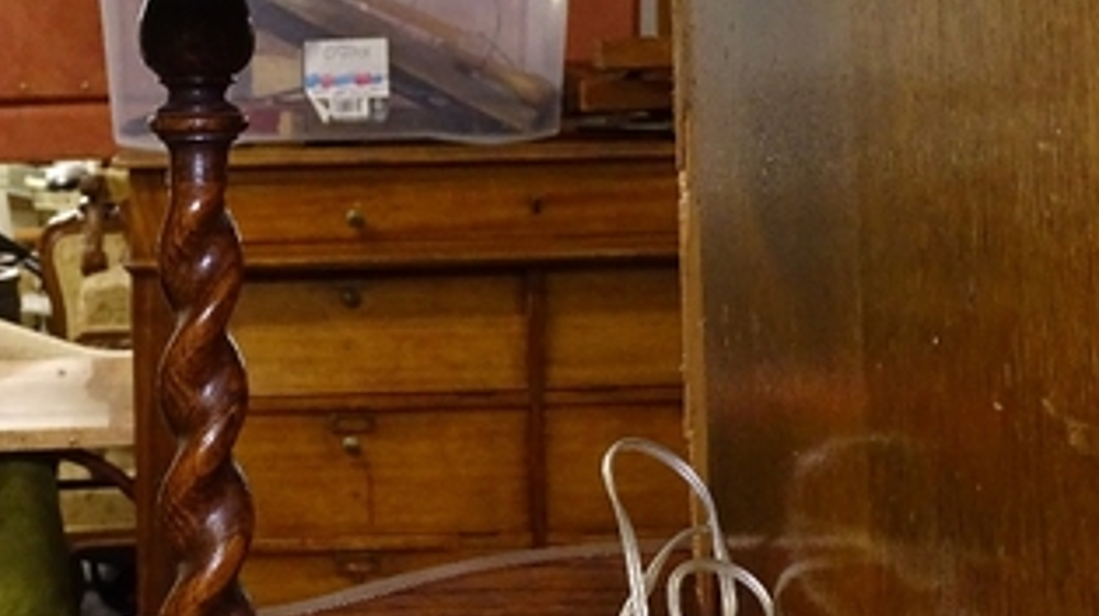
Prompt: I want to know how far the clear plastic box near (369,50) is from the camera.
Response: Approximately 2.89 metres

